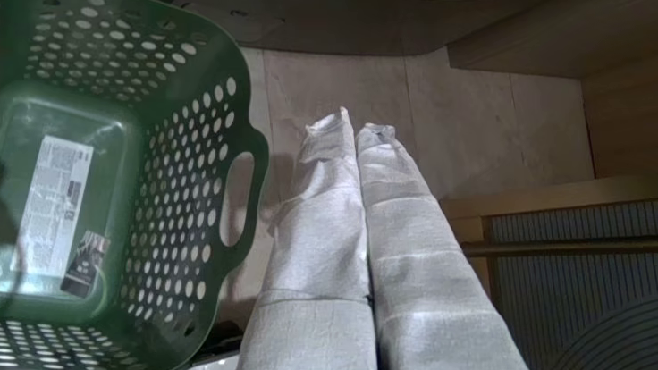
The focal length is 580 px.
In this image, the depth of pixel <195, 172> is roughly 71.5 cm.
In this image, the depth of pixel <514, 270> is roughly 108.3 cm.
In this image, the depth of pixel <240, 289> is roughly 94.1 cm.
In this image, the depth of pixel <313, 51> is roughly 100.1 cm.
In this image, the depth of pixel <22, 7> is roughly 56.3 cm.
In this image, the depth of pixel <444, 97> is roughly 126.0 cm.
